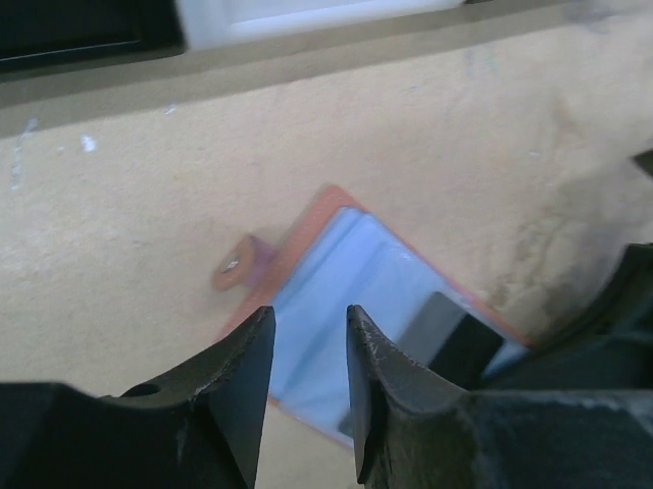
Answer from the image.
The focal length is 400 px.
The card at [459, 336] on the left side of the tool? No
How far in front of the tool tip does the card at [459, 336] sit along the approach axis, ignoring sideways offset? 2.1 cm
